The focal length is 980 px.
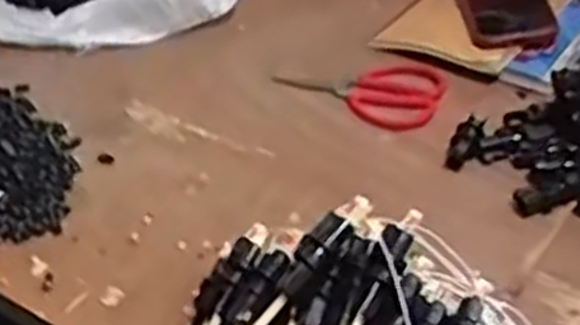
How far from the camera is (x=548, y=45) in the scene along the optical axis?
0.92 metres

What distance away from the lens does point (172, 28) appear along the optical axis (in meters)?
1.02

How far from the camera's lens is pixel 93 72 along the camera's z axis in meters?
1.00

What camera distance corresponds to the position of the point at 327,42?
98.0 cm

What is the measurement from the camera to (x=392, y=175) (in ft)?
2.76

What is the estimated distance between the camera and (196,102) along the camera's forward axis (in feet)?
3.07

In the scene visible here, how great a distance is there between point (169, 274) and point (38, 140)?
0.733 feet

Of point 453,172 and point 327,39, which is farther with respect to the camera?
point 327,39

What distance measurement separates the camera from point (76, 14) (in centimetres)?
104.7

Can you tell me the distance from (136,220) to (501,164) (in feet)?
1.02

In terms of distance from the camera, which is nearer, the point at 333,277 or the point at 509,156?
the point at 333,277

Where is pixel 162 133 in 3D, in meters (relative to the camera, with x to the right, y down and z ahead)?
(-0.120, -0.027, 0.919)

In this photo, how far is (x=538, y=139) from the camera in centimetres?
82.6

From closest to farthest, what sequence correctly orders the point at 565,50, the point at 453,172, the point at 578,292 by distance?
the point at 578,292, the point at 453,172, the point at 565,50

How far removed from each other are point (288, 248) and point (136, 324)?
5.28 inches

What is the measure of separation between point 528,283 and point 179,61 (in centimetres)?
41.3

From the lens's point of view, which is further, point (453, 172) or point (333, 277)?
point (453, 172)

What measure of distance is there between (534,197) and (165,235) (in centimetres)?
29.8

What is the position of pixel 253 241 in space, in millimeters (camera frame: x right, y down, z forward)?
(-27, 59, 722)

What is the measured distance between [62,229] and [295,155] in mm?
213

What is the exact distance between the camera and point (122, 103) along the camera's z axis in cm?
94.7

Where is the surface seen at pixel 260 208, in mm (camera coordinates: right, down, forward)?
(-26, 40, 844)

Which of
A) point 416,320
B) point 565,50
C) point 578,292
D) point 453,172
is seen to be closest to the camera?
point 416,320
